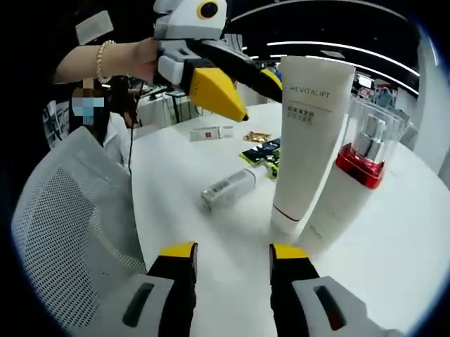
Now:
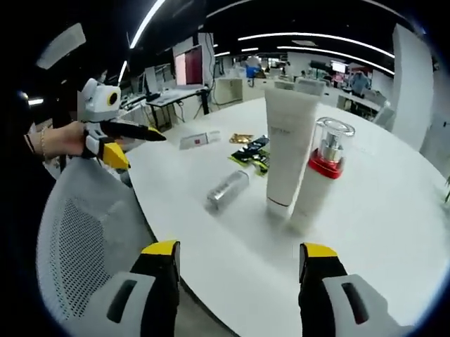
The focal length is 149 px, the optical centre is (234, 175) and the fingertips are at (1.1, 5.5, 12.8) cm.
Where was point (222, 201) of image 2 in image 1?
[217, 202]
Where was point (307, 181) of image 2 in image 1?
[331, 188]
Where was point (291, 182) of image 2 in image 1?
[307, 189]
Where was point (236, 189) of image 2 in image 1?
[236, 191]
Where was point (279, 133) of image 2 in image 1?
[298, 116]
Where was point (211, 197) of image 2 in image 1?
[205, 196]
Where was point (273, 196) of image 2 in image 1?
[280, 205]
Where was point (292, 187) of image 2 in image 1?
[308, 196]
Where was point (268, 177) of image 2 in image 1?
[278, 180]
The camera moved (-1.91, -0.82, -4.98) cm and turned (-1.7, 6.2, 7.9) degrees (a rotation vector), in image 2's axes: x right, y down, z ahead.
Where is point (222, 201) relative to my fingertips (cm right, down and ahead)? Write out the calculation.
Same point in image 1: (217, 202)
Lens distortion: small
Corrected for the turn = (217, 202) rotated by (1.7, -6.2, -7.9) degrees = (204, 201)
Disparity in x = 204 - 222 = -18 px
Pixels from centre = 204 - 234 = -30 px
Depth = (focal length * move right - pixels from centre * move ahead) / disparity = (149 * (-1.91) - (-30) * (-4.98)) / (-18) = (-284.59 - 149.4) / (-18) = -433.99 / (-18) = 24.1 cm
Right of the camera = (x - centre x) * depth / focal length = (222 - 234) * 24.1 / 149 = -1.9 cm
Down from the camera = (y - centre y) * depth / focal length = (201 - 175) * 24.1 / 149 = 4.2 cm
From the fingertips = (right, down, depth) - fingertips = (-1.9, 4.2, 24.1) - (1.1, 5.5, 12.8) = (-3.0, -1.3, 11.3) cm
If I closed now, would that point be between the fingertips? no
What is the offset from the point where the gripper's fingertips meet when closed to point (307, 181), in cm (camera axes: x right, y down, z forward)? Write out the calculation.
Same point in image 1: (331, 188)
Lens distortion: significant, but it mostly cancels in the depth
Corrected for the turn = (331, 188) rotated by (1.7, -6.2, -7.9) degrees = (310, 171)
Disparity in y = 171 - 181 = -10 px
Pixels from centre = 171 - 175 = -4 px
Depth = (focal length * move down - pixels from centre * move ahead) / disparity = (149 * (-0.82) - (-4) * (-4.98)) / (-10) = (-122.18 - 19.92) / (-10) = -142.1 / (-10) = 14.2 cm
Right of the camera ~ 7.7 cm
Down from the camera ~ 0.6 cm
From the fingertips = (right, down, depth) - fingertips = (7.7, 0.6, 14.2) - (1.1, 5.5, 12.8) = (6.6, -4.9, 1.4) cm
If I closed now, would that point be between the fingertips? no
